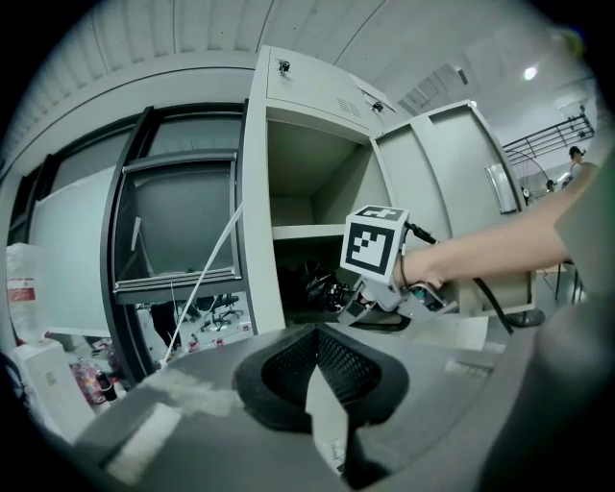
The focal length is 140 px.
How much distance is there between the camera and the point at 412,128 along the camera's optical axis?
0.714 feet

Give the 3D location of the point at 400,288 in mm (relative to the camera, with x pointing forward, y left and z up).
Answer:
(158, -111, -51)

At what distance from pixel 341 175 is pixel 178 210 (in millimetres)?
952

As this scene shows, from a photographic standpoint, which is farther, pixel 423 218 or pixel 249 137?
pixel 423 218

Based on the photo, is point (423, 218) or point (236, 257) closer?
point (423, 218)

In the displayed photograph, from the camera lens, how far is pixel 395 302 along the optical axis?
155mm

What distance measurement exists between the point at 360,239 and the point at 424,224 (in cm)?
18.0

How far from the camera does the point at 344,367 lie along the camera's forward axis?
0.069 meters

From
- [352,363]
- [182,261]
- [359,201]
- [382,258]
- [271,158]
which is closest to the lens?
[352,363]

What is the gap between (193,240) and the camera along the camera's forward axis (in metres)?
0.727

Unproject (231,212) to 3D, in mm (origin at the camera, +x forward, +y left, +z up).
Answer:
(769, 456, 200)

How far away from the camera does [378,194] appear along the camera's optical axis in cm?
31.5

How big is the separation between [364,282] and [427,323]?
0.261 meters

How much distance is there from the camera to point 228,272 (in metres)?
0.731

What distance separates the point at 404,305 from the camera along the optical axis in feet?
0.555

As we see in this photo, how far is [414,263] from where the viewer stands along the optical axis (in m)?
0.158

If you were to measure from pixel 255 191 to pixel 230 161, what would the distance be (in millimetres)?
973

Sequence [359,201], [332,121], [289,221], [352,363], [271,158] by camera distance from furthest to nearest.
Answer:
[289,221] → [359,201] → [271,158] → [332,121] → [352,363]

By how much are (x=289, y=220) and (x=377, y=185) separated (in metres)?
0.377

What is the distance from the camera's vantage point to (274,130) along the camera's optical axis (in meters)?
0.237

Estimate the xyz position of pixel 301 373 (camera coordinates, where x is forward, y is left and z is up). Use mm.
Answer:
(77, 6, -82)

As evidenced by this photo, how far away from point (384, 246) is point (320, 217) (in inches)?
17.84

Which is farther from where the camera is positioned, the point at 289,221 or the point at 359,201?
the point at 289,221
